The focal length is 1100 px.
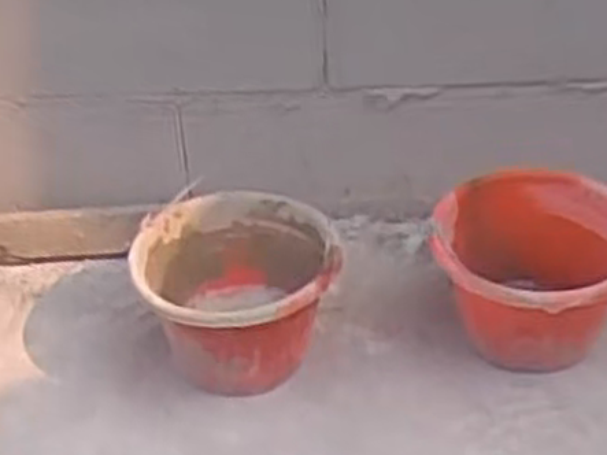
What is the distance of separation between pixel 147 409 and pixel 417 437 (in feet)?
1.020

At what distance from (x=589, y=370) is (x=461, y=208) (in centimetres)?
24.4

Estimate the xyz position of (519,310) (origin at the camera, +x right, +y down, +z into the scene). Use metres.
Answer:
(0.235, 0.090, 1.190)

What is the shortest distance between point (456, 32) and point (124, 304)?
554 mm

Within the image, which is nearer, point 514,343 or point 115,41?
point 514,343

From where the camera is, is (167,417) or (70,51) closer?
(167,417)

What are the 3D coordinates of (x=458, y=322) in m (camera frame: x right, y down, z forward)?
(0.194, 0.119, 1.373)

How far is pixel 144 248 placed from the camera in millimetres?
1290

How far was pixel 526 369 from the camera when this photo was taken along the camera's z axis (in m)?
1.307

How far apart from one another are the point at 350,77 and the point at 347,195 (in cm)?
16.4

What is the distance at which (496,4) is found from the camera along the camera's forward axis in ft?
4.213

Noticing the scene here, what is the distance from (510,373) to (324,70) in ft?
1.571

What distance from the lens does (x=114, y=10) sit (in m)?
1.358

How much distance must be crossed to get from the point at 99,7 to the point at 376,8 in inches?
13.70

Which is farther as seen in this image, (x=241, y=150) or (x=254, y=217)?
(x=241, y=150)

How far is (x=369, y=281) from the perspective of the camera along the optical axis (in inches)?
56.52

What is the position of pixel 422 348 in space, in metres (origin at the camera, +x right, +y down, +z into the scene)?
(0.147, 0.150, 1.358)

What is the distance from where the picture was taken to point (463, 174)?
1.513 meters

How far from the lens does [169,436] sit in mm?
1215

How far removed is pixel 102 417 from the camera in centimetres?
123.8

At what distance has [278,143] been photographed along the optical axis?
58.05 inches
